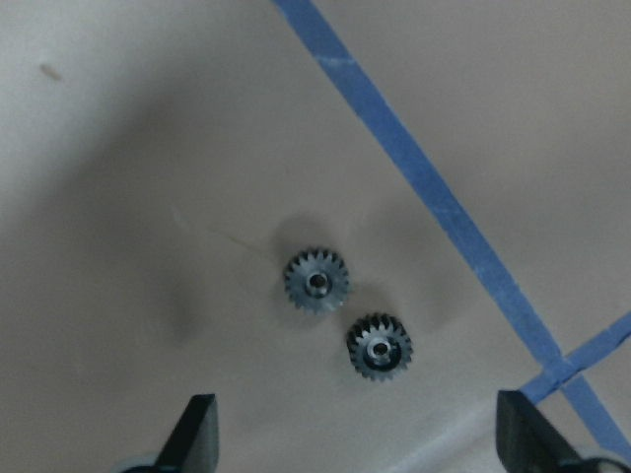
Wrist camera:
Query: Lining up with the bearing gear at pixel <378, 340> — what's the left/right and up/down move for the gripper?
a) right by 0.8 cm and down by 2.2 cm b) right by 0.8 cm and up by 2.2 cm
Result: b
